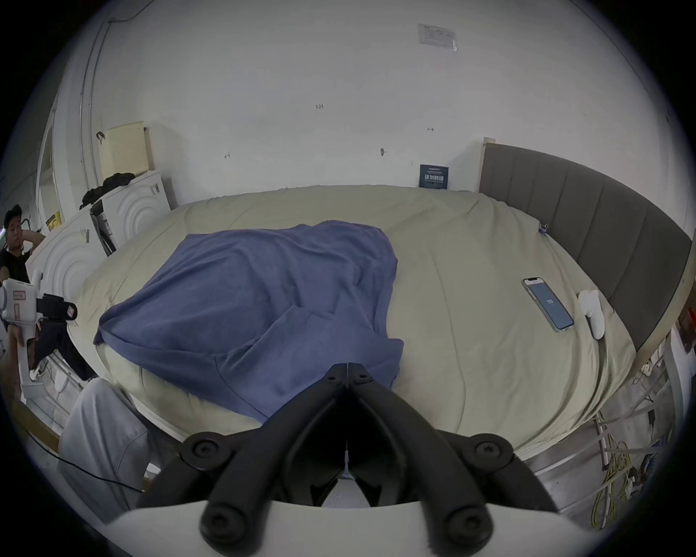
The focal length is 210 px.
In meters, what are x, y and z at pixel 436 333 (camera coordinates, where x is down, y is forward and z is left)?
(0.079, 0.275, -0.128)

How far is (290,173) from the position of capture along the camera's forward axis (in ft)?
3.659

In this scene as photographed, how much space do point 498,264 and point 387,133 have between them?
0.952m

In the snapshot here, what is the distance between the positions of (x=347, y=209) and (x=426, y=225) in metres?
0.277

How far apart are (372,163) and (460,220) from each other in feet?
2.334

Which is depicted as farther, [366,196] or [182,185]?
[182,185]

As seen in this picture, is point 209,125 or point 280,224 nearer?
point 280,224

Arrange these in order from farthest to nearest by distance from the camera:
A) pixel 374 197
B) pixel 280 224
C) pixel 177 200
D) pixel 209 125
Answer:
1. pixel 177 200
2. pixel 209 125
3. pixel 374 197
4. pixel 280 224

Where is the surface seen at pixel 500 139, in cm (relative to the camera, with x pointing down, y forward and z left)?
(-84.4, 82.5, -91.9)

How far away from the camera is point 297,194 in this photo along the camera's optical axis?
915mm

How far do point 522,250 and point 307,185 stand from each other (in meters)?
1.142

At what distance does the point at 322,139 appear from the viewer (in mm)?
990

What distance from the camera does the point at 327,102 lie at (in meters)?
0.852

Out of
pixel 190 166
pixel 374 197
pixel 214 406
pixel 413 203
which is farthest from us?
pixel 190 166

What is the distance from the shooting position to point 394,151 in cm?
99.8

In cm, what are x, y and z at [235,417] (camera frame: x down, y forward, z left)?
(16.2, 18.2, 13.2)

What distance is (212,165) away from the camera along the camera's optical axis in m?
1.077

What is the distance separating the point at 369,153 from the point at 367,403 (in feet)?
4.002

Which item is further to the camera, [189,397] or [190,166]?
[190,166]

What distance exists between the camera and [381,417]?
6.3cm

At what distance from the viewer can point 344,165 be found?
107.6 centimetres

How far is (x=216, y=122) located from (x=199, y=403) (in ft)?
4.987

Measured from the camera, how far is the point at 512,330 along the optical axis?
0.260 meters
